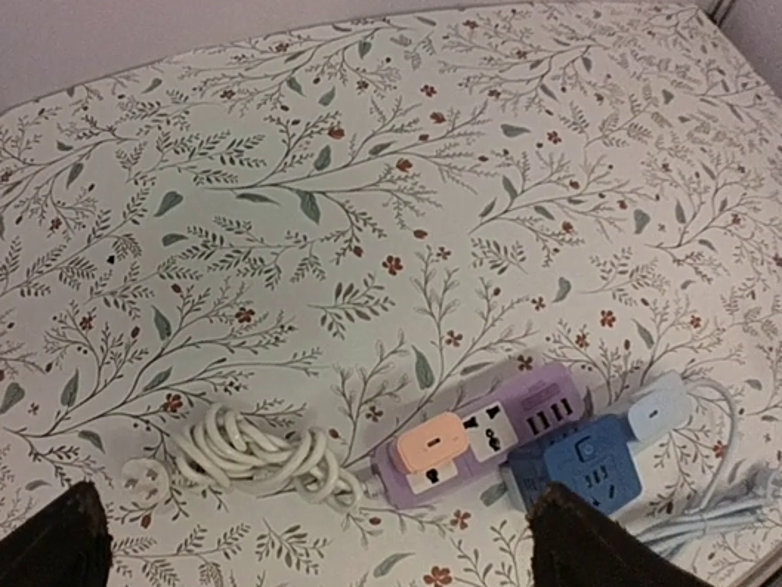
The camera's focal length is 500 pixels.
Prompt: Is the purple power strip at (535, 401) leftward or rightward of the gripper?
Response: My answer: right.

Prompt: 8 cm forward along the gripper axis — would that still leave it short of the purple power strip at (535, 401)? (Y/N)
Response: Y.

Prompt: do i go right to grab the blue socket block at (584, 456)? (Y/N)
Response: Y.

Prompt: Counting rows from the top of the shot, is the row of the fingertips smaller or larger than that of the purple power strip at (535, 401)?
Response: The row number is larger for the fingertips.

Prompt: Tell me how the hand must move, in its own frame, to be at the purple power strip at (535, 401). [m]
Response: It's 0.156 m to the right, 0.144 m down and 0.197 m forward.

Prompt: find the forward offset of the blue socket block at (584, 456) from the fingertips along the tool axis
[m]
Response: 0.123 m or so.

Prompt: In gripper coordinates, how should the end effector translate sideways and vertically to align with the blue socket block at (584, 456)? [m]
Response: The alignment correction needed for the blue socket block at (584, 456) in the gripper frame is 0.158 m to the right and 0.126 m down.

